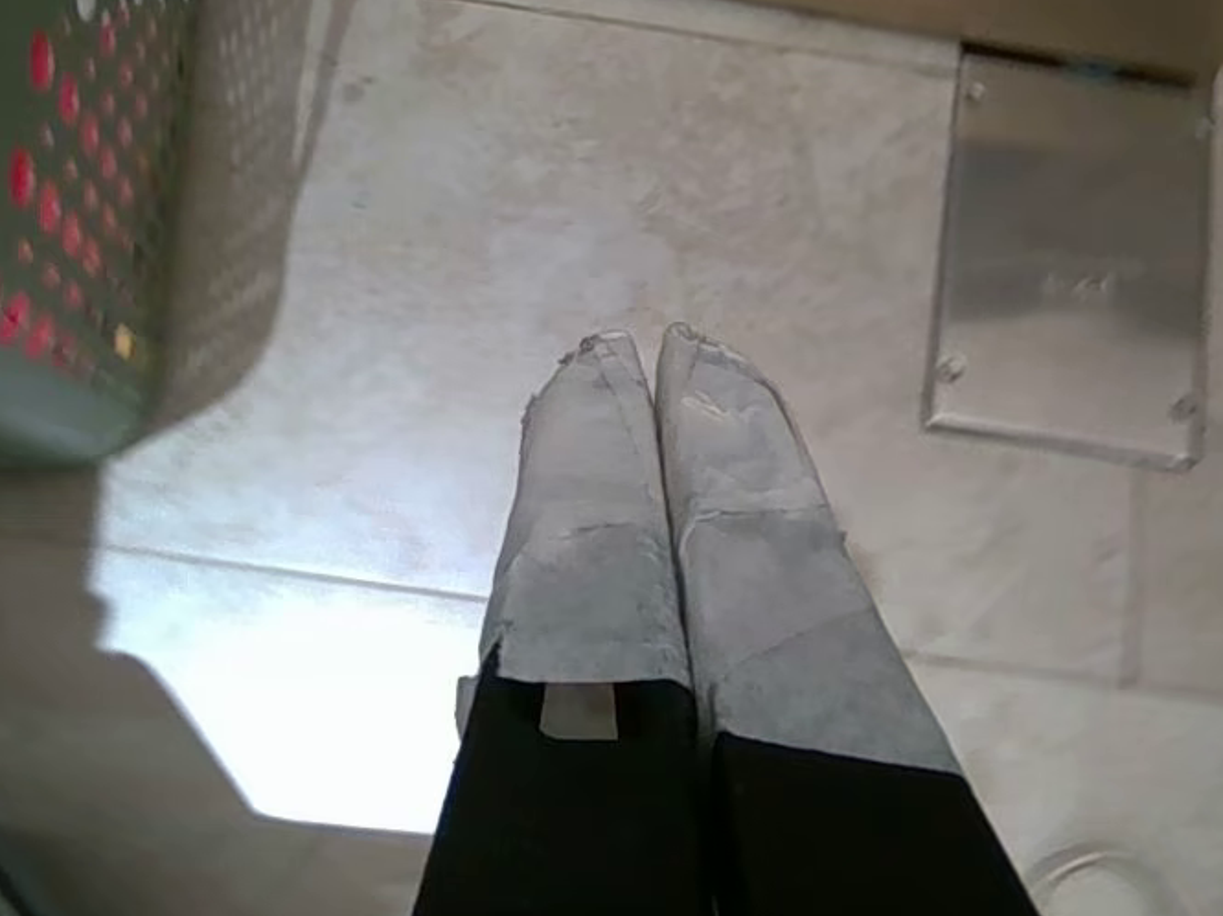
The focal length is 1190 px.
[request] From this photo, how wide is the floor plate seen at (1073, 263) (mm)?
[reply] About 159 mm, judging by the image.
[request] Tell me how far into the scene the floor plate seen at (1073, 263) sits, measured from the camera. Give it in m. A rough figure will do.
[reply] The depth is 0.70 m.
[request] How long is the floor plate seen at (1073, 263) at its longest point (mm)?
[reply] Looks like 231 mm.
